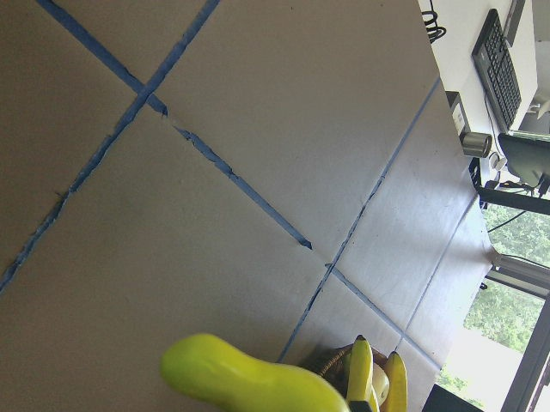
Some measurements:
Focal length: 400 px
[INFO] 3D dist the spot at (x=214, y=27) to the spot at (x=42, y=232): 9 inches
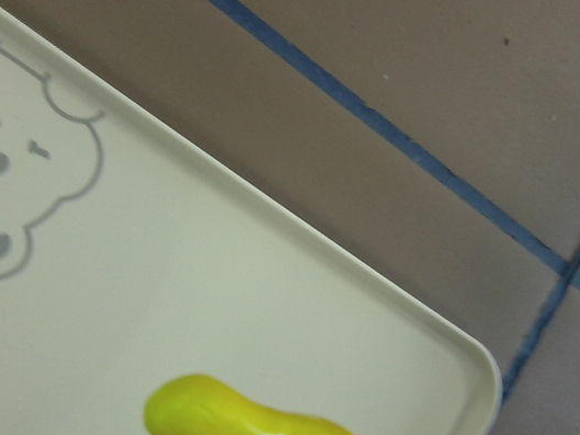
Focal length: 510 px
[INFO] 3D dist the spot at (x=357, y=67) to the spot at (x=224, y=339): 6 inches
